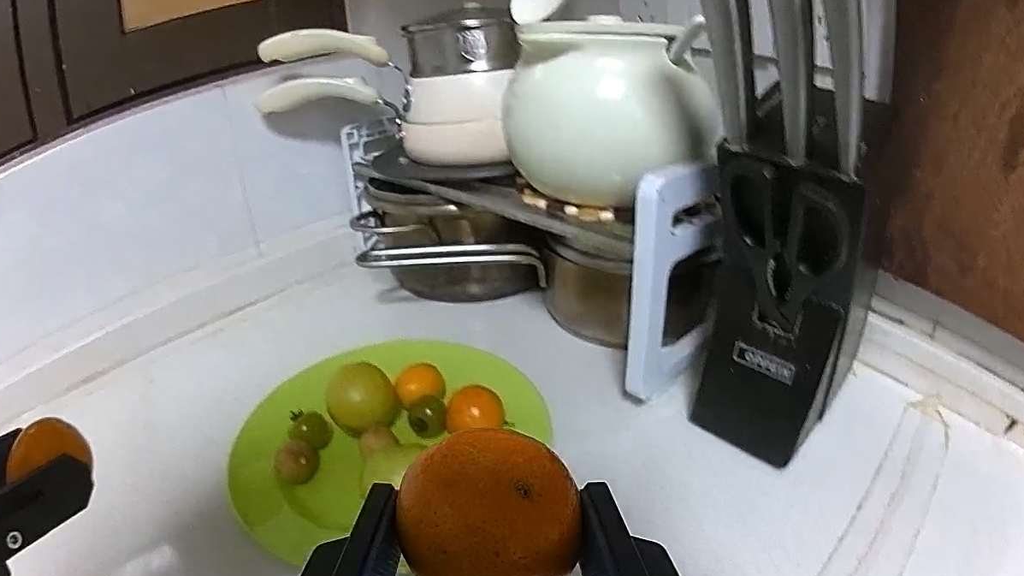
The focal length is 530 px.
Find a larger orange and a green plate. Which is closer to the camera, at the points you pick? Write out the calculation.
Larger orange: pixel (488, 508), depth: about 9.9 cm
Green plate: pixel (288, 520), depth: about 28.9 cm
Depths: 9.9 < 28.9
Closer to the camera: larger orange
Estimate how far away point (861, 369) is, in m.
0.383
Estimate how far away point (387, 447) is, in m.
0.317
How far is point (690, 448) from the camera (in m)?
0.334
